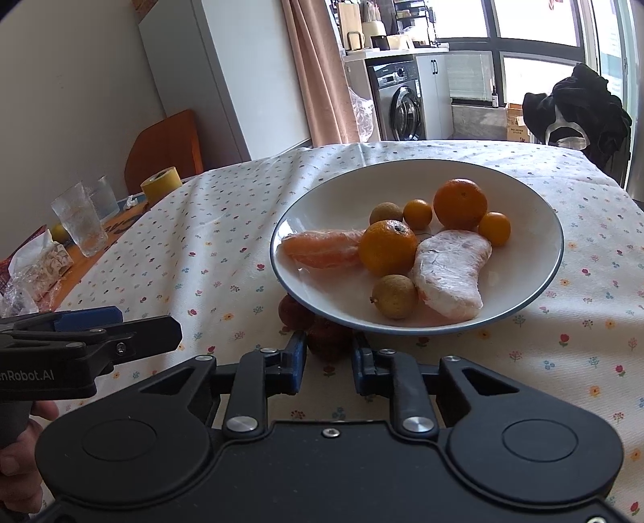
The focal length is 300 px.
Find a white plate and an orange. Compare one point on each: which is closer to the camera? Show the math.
White plate: at (519, 269), depth ≈ 16.0 cm
Orange: at (387, 246), depth ≈ 18.3 cm
Depths: 16.0 < 18.3
Closer to the camera: white plate
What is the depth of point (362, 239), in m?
0.196
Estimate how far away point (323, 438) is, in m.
0.053
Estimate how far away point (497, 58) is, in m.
1.763
